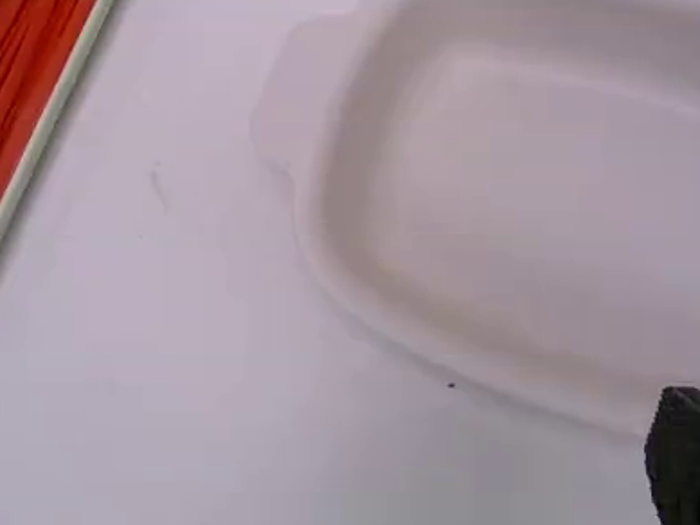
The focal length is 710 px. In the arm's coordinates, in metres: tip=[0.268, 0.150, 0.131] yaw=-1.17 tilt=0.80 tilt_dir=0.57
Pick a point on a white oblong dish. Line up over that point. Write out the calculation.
White oblong dish: pixel (582, 204)
Where the gripper would land: (402, 421)
Gap right in the image ≈ 0.070 m
Gap up in the image ≈ 0.075 m
Image right, in the arm's axes = (cos(yaw), sin(yaw)) = (cos(-1.17), sin(-1.17)) = (0.390, -0.921)
Image up, in the arm's axes = (-sin(yaw), cos(yaw)) = (0.921, 0.390)
Move = gap right × image right + gap up × image up = 0.070 × (0.390, -0.921) + 0.075 × (0.921, 0.390) = (0.096, -0.035) m
Target = tip + move = (0.268, 0.150) + (0.096, -0.035) = (0.364, 0.115) m
Distance to move = √(0.096² + (-0.035)²) = 0.102 m
Lined up before the move (within 0.02 m)? 0.102 ≥ 0.02, so no
